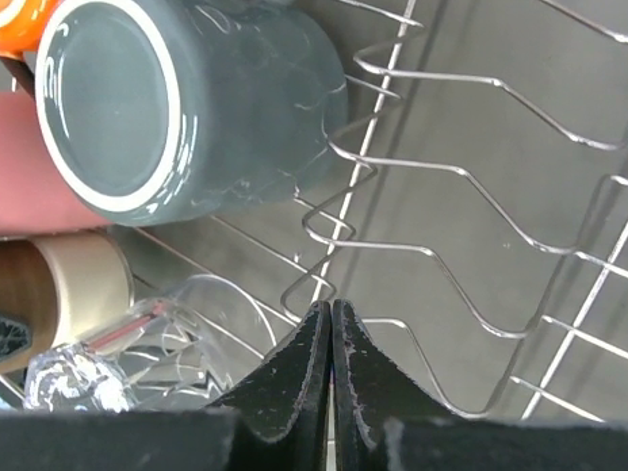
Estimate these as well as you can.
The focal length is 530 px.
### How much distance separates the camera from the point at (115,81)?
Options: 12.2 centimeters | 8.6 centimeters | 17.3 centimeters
17.3 centimeters

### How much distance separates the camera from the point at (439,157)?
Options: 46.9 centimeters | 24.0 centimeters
24.0 centimeters

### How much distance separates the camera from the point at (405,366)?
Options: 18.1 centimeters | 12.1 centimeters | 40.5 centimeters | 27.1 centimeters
27.1 centimeters

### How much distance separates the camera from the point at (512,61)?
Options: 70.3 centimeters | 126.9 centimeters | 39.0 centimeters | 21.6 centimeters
21.6 centimeters

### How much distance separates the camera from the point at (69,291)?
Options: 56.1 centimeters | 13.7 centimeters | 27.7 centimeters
27.7 centimeters

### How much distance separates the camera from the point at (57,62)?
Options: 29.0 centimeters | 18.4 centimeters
18.4 centimeters

